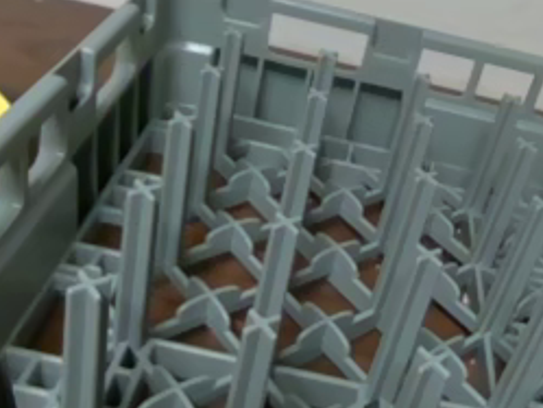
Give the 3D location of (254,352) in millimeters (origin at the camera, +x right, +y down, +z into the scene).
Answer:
(-5, 51, 251)

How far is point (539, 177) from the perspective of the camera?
41.9cm

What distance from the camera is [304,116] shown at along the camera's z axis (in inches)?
16.33

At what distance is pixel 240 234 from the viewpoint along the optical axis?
0.35 meters

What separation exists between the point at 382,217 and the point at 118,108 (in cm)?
15.1

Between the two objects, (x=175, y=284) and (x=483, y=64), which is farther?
(x=483, y=64)

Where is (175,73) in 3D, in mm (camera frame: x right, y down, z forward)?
(-57, -81, 438)

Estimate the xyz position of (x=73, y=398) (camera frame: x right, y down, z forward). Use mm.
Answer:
(-64, 63, 244)

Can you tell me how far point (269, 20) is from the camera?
431 mm

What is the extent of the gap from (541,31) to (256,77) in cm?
27.4

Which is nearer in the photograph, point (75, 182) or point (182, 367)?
point (182, 367)

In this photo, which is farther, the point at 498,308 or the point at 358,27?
the point at 358,27

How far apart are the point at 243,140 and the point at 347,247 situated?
0.11 metres

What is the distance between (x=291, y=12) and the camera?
427mm

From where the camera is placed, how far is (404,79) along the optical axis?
1.393 ft

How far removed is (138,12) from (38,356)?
0.18m

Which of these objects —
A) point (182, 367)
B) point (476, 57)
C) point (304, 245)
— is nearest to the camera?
point (182, 367)

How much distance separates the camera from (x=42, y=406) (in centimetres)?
27.0

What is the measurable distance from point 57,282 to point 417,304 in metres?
0.16

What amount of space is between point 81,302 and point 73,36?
0.39 metres

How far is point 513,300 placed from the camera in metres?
0.33

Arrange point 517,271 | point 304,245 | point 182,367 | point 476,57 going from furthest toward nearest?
point 476,57 > point 304,245 > point 517,271 > point 182,367

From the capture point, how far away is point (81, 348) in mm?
235
